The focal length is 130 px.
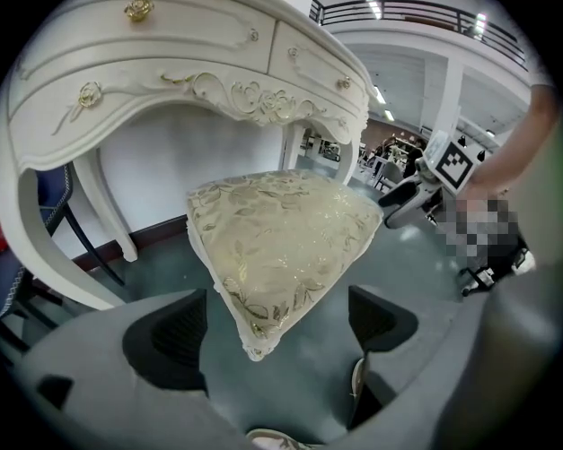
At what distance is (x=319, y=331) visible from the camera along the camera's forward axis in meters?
0.43

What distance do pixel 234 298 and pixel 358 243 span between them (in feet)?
0.53

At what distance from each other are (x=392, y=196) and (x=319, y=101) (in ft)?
0.91

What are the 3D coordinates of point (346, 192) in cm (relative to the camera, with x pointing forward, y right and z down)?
(27.3, 14.0, -7.1)

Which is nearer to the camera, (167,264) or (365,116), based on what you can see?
(365,116)

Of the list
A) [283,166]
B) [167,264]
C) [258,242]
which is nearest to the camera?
[258,242]

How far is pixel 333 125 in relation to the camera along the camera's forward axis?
30.7cm

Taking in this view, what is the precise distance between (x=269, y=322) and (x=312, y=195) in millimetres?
191

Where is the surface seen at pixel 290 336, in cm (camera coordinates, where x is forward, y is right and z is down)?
(40.2, 3.3, 40.0)

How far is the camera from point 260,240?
132 millimetres

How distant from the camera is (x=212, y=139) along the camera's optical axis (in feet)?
1.58

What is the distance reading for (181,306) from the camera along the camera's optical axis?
0.222 ft

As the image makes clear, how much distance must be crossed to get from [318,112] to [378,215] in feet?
0.88

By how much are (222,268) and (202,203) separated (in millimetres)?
105

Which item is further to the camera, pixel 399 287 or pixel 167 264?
pixel 399 287

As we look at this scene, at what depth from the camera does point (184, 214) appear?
1.909ft

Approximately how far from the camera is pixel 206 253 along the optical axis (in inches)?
4.75

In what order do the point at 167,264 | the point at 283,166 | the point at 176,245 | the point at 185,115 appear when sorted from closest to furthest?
the point at 185,115 < the point at 167,264 < the point at 176,245 < the point at 283,166

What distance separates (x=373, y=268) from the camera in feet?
2.32

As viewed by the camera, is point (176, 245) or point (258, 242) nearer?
point (258, 242)

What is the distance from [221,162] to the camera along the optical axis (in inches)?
22.61

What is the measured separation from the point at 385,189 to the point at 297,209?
9.005ft

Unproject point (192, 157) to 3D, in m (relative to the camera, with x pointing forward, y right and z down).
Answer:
(0.469, -0.371, -0.284)
